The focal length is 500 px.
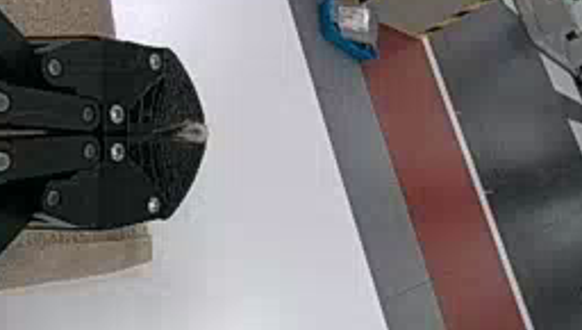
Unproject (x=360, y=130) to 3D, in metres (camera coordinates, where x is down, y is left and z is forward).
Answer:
(-0.144, -0.297, 2.074)

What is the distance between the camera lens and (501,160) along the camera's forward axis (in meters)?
3.275

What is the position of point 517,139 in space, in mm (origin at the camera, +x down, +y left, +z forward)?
(-193, -1809, 3730)

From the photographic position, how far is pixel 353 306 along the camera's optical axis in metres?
0.378

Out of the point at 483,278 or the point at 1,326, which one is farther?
the point at 483,278

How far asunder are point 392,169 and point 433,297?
0.561 metres

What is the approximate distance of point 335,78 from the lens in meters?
2.079

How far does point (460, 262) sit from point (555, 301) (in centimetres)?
126.8

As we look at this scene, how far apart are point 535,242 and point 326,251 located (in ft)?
10.774

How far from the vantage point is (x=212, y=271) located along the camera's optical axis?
305 mm

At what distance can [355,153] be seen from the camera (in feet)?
6.506

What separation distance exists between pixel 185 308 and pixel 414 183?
207.4cm

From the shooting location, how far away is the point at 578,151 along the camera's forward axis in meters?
5.327

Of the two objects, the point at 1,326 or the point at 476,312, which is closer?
the point at 1,326

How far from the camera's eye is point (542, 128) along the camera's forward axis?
4443 mm

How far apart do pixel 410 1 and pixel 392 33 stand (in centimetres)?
30.9

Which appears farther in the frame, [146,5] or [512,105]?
[512,105]

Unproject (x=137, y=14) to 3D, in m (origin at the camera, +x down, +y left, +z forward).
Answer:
(-0.098, 0.099, 0.334)

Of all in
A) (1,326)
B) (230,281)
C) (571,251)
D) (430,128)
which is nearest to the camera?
(1,326)

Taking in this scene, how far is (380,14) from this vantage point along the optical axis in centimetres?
247.9

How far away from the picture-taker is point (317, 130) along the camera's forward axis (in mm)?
422

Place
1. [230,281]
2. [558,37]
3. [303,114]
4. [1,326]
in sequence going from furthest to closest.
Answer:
1. [558,37]
2. [303,114]
3. [230,281]
4. [1,326]

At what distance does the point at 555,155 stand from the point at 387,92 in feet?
9.723
